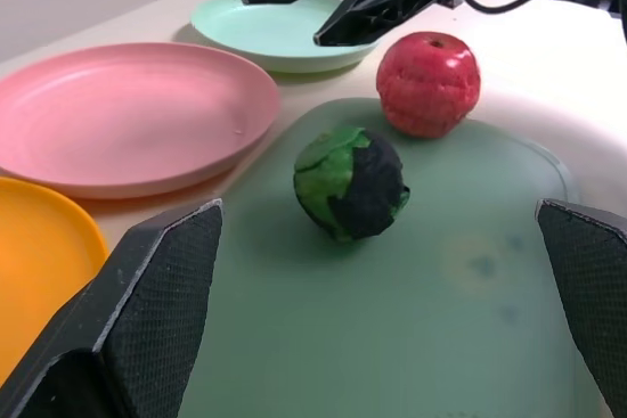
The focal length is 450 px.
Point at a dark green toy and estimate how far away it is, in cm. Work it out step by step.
Pixel: (351, 190)
Opposite edges: (312, 142), (392, 222)
Size in the image = sqrt((392 - 312)**2 + (222 - 142)**2) = 113 px
True size ~ 5.8 cm
Distance = focal length * true size / size in the image = 450 * 5.8 / 113 = 23.1 cm
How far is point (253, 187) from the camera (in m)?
0.28
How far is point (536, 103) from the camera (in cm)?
41.8
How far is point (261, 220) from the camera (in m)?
0.26
